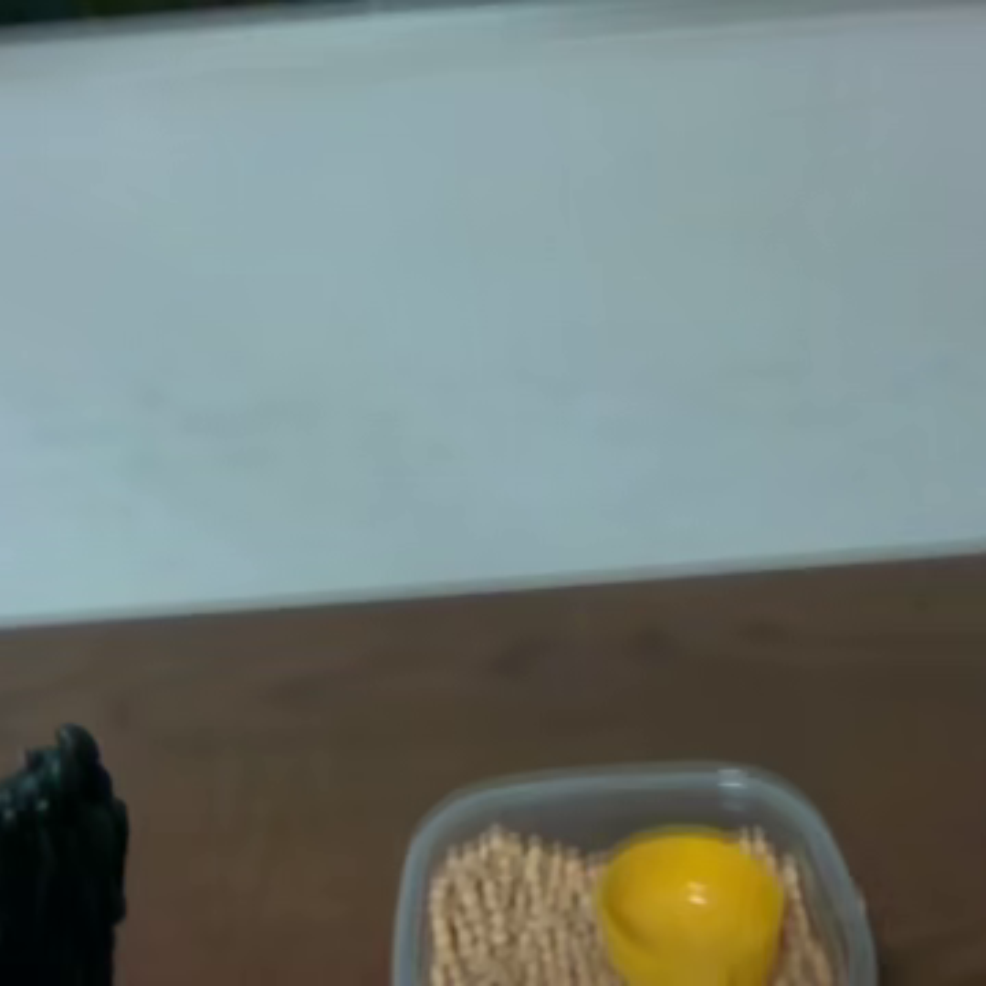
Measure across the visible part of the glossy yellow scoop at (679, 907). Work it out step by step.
Real size ≈ 6.4 cm
Endpoints: (598, 907), (781, 907)
Size in the image = 781 - 598 = 183 px
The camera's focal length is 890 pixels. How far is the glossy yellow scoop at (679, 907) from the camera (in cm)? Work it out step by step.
Distance from the camera = focal length · real size / size in the image = 890 · 6.4 / 183 = 31.1 cm
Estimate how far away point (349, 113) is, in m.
0.518
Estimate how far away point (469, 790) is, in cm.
46.6
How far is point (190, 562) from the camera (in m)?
0.630
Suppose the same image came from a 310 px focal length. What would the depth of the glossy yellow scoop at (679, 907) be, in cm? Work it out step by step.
Distance from the camera = focal length · real size / size in the image = 310 · 6.4 / 183 = 10.8 cm
